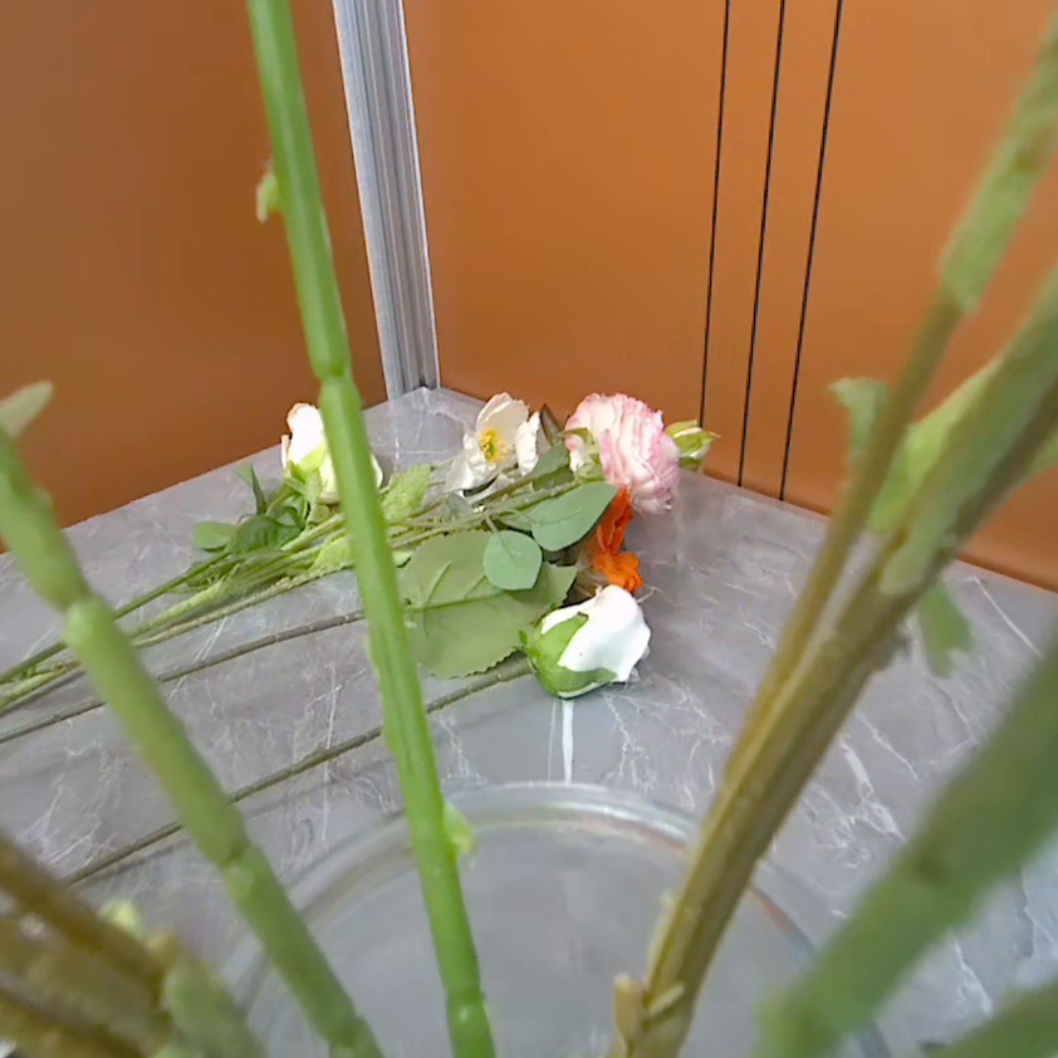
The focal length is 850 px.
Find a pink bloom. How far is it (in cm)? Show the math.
Pixel: (621, 421)
Edges: (596, 393), (673, 502)
Size in pixels = √((673 - 596)² + (502 - 393)²) = 133 px
Actual size ≈ 6.9 cm
Depth = focal length × actual size / size in pixels = 850 × 6.9 / 133 = 44.1 cm
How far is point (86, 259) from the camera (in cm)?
64.7
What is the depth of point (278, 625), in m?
0.51
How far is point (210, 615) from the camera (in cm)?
51.8
